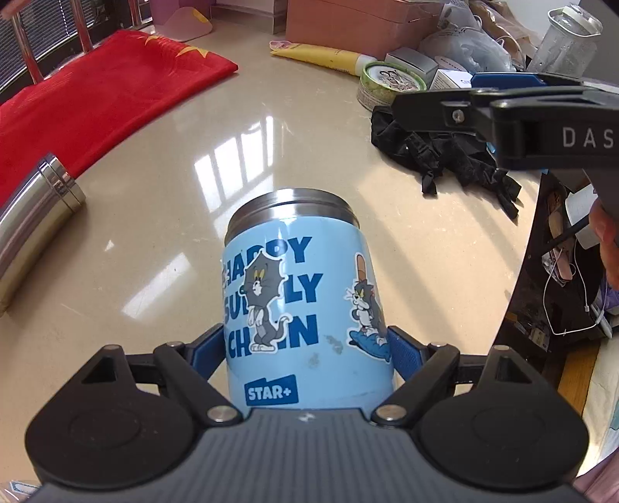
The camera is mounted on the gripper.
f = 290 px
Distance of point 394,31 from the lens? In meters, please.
0.275
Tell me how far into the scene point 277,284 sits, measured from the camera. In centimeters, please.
11.0
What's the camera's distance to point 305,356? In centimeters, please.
10.0
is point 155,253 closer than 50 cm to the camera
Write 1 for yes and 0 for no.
1
